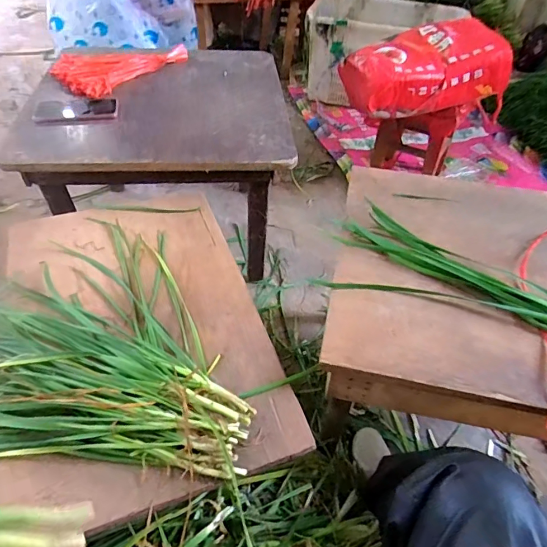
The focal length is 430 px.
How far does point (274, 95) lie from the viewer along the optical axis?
3.482 feet

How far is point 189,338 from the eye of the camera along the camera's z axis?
0.588 m

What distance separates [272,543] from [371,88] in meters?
1.068

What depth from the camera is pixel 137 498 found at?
0.455 m

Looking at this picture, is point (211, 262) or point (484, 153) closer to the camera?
point (211, 262)

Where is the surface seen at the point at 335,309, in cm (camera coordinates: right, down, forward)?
(8.3, 4.8, 58.1)

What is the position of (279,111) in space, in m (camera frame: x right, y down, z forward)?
(0.015, -0.371, 0.993)

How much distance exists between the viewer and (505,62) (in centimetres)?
110.6

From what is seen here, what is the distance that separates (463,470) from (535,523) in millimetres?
68

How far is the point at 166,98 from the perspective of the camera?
1.001 m

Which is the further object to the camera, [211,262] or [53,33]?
[53,33]

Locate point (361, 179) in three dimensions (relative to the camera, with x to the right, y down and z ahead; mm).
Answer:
(162, -175, 803)

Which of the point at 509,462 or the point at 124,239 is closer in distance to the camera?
the point at 124,239

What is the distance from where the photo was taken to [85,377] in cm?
51.8

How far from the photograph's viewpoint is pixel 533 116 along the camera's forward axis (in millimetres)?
1668

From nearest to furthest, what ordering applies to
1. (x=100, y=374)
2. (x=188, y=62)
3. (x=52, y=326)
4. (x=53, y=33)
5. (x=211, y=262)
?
(x=100, y=374)
(x=52, y=326)
(x=211, y=262)
(x=188, y=62)
(x=53, y=33)

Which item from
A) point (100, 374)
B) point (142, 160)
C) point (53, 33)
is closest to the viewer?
point (100, 374)

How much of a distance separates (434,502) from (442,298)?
276 mm

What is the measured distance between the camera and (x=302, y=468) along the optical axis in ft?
2.041

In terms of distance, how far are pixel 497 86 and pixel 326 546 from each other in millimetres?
1142

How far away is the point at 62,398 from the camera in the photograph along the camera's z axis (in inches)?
19.51

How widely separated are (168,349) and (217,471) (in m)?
0.175

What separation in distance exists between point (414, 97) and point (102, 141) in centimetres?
79.6
